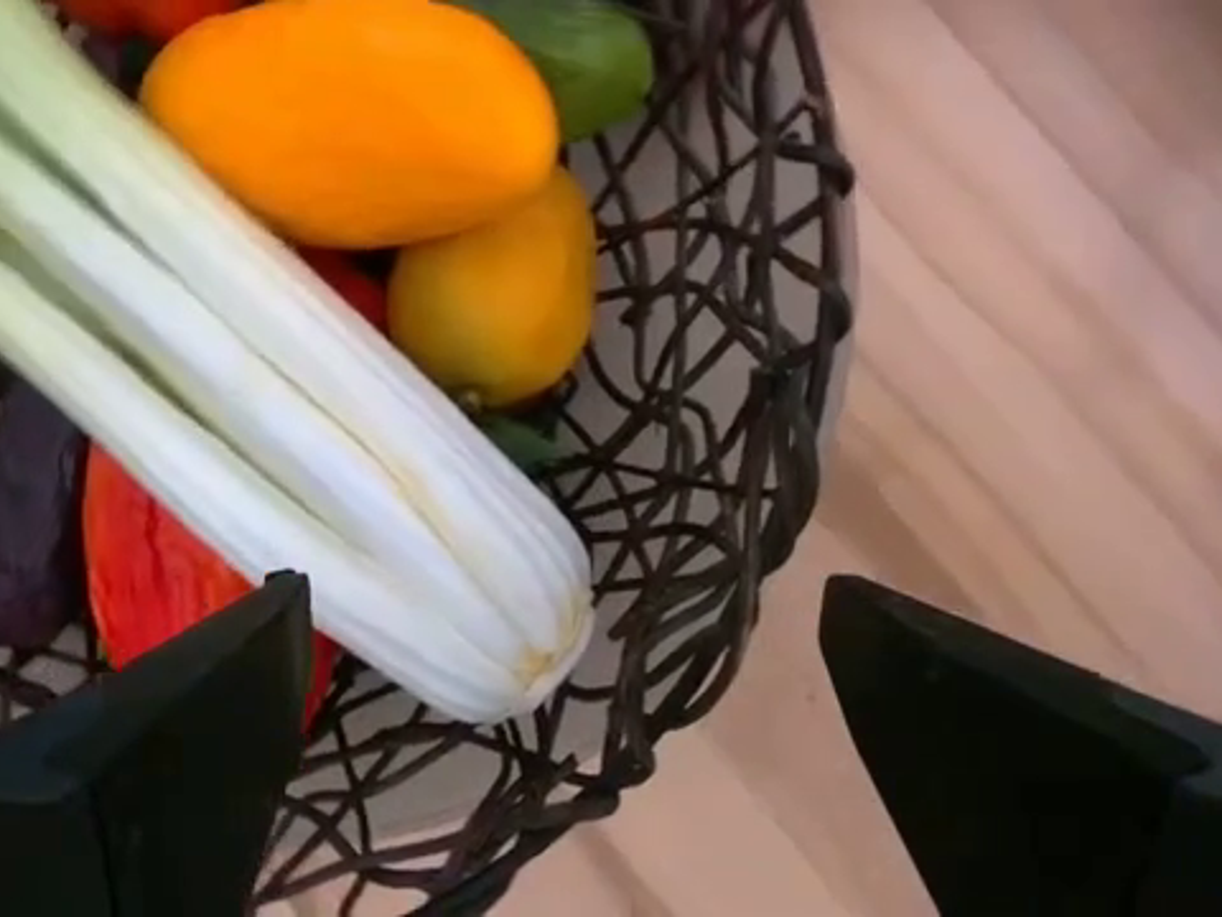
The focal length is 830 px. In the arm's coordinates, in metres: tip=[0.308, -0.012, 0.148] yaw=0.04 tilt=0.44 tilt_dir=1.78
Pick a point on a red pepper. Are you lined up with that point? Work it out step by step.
Red pepper: pixel (131, 546)
Spot straight below the gripper: (578, 579)
Error right in the image ≈ -0.105 m
Error up in the image ≈ 0.006 m
Image right, in the arm's axes = (cos(yaw), sin(yaw)) = (cos(0.04), sin(0.04)) = (0.999, 0.040)
Image up, in the arm's axes = (-sin(yaw), cos(yaw)) = (-0.040, 0.999)
Move = error right × image right + error up × image up = -0.105 × (0.999, 0.040) + 0.006 × (-0.040, 0.999) = (-0.105, 0.002) m
Target = tip + move = (0.308, -0.012) + (-0.105, 0.002) = (0.203, -0.010) m
Distance to move = √((-0.105)² + 0.002²) = 0.105 m
Lined up (within 0.02 m)? 0.105 ≥ 0.02, so no
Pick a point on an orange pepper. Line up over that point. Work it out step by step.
Orange pepper: pixel (344, 115)
Spot straight below the gripper: (578, 579)
Error right in the image ≈ -0.049 m
Error up in the image ≈ 0.098 m
Image right, in the arm's axes = (cos(yaw), sin(yaw)) = (cos(0.04), sin(0.04)) = (0.999, 0.040)
Image up, in the arm's axes = (-sin(yaw), cos(yaw)) = (-0.040, 0.999)
Move = error right × image right + error up × image up = -0.049 × (0.999, 0.040) + 0.098 × (-0.040, 0.999) = (-0.053, 0.096) m
Target = tip + move = (0.308, -0.012) + (-0.053, 0.096) = (0.255, 0.084) m
Distance to move = √((-0.053)² + 0.096²) = 0.110 m
Lined up already (within 0.02 m)? 0.110 ≥ 0.02, so no
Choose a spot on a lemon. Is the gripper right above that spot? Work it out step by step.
Lemon: pixel (497, 294)
Spot straight below the gripper: (578, 579)
Error right in the image ≈ -0.019 m
Error up in the image ≈ 0.067 m
Image right, in the arm's axes = (cos(yaw), sin(yaw)) = (cos(0.04), sin(0.04)) = (0.999, 0.040)
Image up, in the arm's axes = (-sin(yaw), cos(yaw)) = (-0.040, 0.999)
Move = error right × image right + error up × image up = -0.019 × (0.999, 0.040) + 0.067 × (-0.040, 0.999) = (-0.022, 0.066) m
Target = tip + move = (0.308, -0.012) + (-0.022, 0.066) = (0.286, 0.054) m
Distance to move = √((-0.022)² + 0.066²) = 0.070 m
Lined up (within 0.02 m)? 0.070 ≥ 0.02, so no
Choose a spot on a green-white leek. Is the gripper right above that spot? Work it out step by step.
Green-white leek: pixel (207, 383)
Spot straight below the gripper: (578, 579)
Error right in the image ≈ -0.078 m
Error up in the image ≈ 0.041 m
Image right, in the arm's axes = (cos(yaw), sin(yaw)) = (cos(0.04), sin(0.04)) = (0.999, 0.040)
Image up, in the arm's axes = (-sin(yaw), cos(yaw)) = (-0.040, 0.999)
Move = error right × image right + error up × image up = -0.078 × (0.999, 0.040) + 0.041 × (-0.040, 0.999) = (-0.080, 0.038) m
Target = tip + move = (0.308, -0.012) + (-0.080, 0.038) = (0.228, 0.026) m
Distance to move = √((-0.080)² + 0.038²) = 0.089 m
Lined up (within 0.02 m)? 0.089 ≥ 0.02, so no
